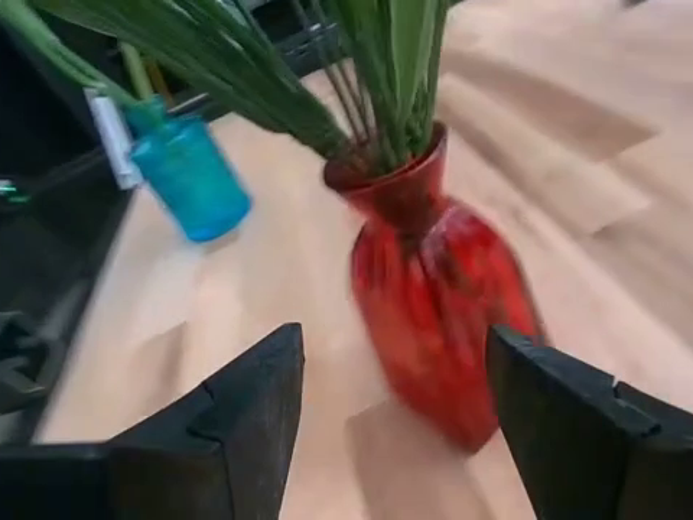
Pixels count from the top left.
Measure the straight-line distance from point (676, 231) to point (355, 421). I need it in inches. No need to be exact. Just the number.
7
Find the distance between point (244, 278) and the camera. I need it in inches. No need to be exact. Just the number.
13
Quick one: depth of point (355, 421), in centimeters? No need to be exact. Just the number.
20
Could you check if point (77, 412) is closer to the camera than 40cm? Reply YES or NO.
YES
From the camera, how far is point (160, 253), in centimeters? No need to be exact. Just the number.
41
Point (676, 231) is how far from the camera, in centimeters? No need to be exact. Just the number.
21
